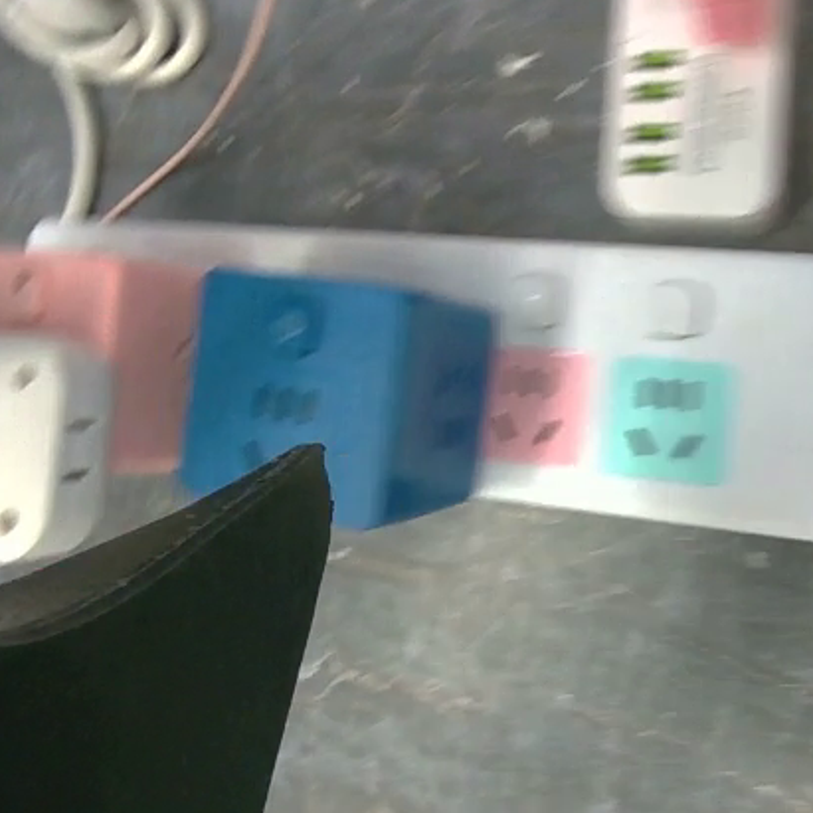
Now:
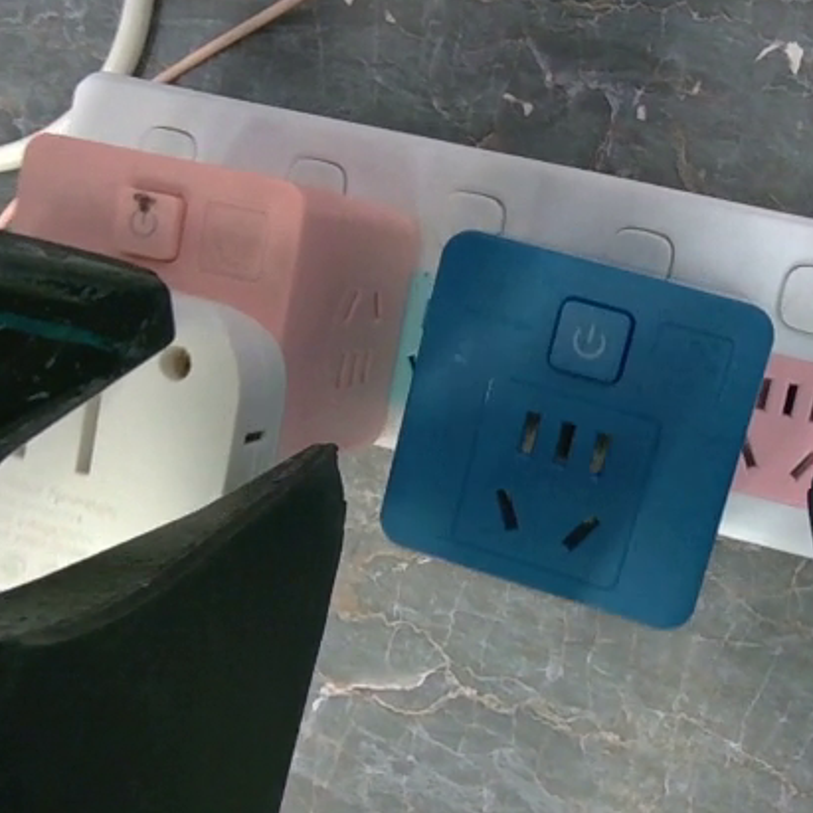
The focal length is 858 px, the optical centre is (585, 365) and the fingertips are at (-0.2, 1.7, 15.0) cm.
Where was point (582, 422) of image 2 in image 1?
[292, 386]
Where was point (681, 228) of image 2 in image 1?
[435, 260]
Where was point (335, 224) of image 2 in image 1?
[152, 280]
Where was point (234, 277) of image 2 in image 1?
[77, 323]
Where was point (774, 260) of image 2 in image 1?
[504, 274]
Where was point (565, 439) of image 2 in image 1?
[284, 400]
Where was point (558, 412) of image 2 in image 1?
[277, 382]
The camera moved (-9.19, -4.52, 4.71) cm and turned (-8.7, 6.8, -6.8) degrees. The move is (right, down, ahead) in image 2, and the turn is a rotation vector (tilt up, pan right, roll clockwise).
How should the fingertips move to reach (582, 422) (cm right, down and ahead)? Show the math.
Match in image 1: (292, 386)
Lens distortion: small
With the camera's turn undone = (292, 386) rotated by (8.7, -6.8, 6.8) degrees = (176, 210)
Disparity in x = 176 - 582 = -406 px
Pixels from centre = 176 - 585 = -409 px
Depth = (focal length × move right - pixels from centre × move ahead) / disparity = (858 × (-9.19) - (-409) × 4.71) / (-406) = (-7885.02 - (-1926.39)) / (-406) = -5958.63 / (-406) = 14.7 cm
Right of the camera = (x - centre x) × depth / focal length = (582 - 585) × 14.7 / 858 = -0.1 cm
Down from the camera = (y - centre y) × depth / focal length = (422 - 365) × 14.7 / 858 = 1.0 cm
From the fingertips = (right, down, depth) - fingertips = (-0.1, 1.0, 14.7) - (-0.2, 1.7, 15.0) = (0.1, -0.7, -0.3) cm
Would the fingertips close on that exact spot? yes
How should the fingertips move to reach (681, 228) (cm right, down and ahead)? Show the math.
Match in image 1: (435, 260)
Lens distortion: small
With the camera's turn undone = (435, 260) rotated by (8.7, -6.8, 6.8) degrees = (343, 95)
Disparity in x = 343 - 681 = -338 px
Pixels from centre = 343 - 585 = -242 px
Depth = (focal length × move right - pixels from centre × move ahead) / disparity = (858 × (-9.19) - (-242) × 4.71) / (-338) = (-7885.02 - (-1139.82)) / (-338) = -6745.2 / (-338) = 20.0 cm
Right of the camera = (x - centre x) × depth / focal length = (681 - 585) × 20.0 / 858 = 2.2 cm
Down from the camera = (y - centre y) × depth / focal length = (228 - 365) × 20.0 / 858 = -3.2 cm
From the fingertips = (right, down, depth) - fingertips = (2.2, -3.2, 20.0) - (-0.2, 1.7, 15.0) = (2.4, -4.9, 5.0) cm
Would the fingertips close on that exact spot? no
